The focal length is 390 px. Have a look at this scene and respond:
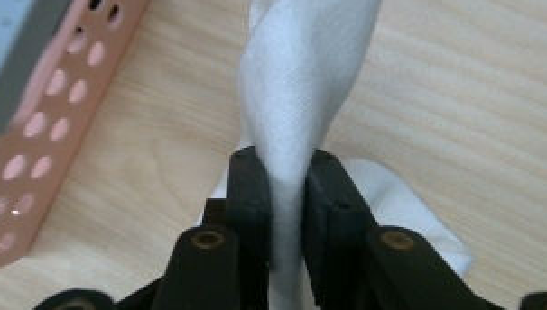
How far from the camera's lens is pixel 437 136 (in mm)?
157

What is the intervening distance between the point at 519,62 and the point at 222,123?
118 mm

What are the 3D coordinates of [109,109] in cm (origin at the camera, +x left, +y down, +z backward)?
(6.7, -1.9, -15.6)

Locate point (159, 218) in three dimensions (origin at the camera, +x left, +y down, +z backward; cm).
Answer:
(4.6, 2.6, -15.5)

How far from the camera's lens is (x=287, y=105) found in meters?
0.077

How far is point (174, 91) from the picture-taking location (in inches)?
6.17

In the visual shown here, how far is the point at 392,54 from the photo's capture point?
158 millimetres

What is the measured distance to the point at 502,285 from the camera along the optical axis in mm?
154

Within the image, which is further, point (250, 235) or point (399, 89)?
point (399, 89)

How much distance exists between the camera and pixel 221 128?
0.512 feet

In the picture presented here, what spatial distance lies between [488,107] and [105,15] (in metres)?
0.145

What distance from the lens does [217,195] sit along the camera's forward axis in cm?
15.3

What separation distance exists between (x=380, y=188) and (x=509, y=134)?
0.055 m

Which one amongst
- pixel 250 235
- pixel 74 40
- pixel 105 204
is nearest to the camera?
pixel 250 235

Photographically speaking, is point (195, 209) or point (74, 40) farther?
point (195, 209)

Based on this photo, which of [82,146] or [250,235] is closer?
[250,235]

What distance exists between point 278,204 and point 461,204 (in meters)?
0.101

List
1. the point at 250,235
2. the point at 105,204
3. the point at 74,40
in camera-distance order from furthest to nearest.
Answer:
the point at 105,204, the point at 74,40, the point at 250,235

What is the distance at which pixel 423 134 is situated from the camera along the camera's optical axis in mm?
157

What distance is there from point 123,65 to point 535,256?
177 mm

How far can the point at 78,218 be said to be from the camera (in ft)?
0.506

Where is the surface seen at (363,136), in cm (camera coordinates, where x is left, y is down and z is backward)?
(-3.5, -0.7, -15.6)

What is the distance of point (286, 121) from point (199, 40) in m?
0.095
